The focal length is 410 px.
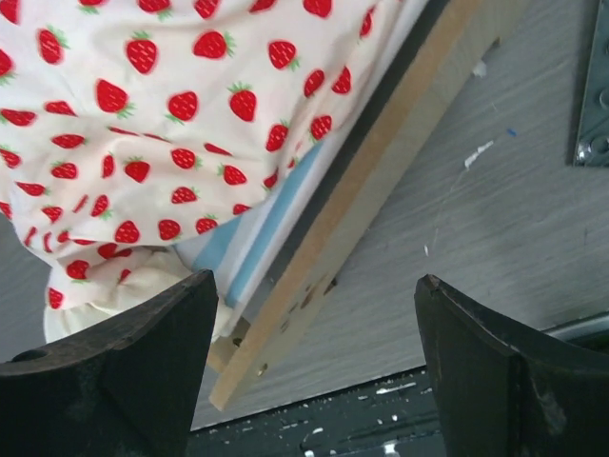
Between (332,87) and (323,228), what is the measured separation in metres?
0.082

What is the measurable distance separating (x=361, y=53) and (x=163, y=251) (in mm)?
205

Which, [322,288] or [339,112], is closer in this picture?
[339,112]

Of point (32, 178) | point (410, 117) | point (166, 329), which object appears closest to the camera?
point (166, 329)

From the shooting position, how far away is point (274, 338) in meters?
0.284

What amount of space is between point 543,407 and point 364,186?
172mm

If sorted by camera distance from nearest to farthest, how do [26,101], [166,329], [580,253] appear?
[166,329] → [26,101] → [580,253]

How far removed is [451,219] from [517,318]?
0.098 meters

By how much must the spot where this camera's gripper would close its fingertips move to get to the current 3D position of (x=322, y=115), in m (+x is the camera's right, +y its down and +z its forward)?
(0.007, -0.087, 0.095)

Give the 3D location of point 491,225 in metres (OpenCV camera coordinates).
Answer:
(0.151, -0.003, 0.325)

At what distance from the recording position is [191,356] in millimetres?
124

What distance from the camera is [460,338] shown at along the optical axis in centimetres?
10.1

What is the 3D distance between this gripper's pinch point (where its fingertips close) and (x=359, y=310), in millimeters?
249

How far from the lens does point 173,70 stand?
0.720ft

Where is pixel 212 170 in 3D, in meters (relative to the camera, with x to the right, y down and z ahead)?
(-0.060, -0.038, 0.276)

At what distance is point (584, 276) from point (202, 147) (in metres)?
0.294

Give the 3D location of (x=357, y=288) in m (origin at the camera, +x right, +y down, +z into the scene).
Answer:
(0.050, 0.056, 0.383)

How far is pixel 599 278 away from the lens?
29.9 cm

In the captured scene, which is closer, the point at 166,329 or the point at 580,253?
the point at 166,329

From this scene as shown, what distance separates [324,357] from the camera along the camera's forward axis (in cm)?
41.2

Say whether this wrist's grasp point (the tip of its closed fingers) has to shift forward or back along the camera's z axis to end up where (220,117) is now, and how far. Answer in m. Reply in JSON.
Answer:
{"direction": "forward", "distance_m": 0.083}

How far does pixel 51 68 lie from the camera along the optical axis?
0.215 metres

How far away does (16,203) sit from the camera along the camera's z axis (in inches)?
11.99

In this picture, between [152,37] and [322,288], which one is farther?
[322,288]

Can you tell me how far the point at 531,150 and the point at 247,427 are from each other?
407 millimetres

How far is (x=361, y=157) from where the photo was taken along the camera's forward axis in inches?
8.64

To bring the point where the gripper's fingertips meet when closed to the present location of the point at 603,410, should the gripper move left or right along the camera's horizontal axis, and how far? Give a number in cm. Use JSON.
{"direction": "right", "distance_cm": 3.5}
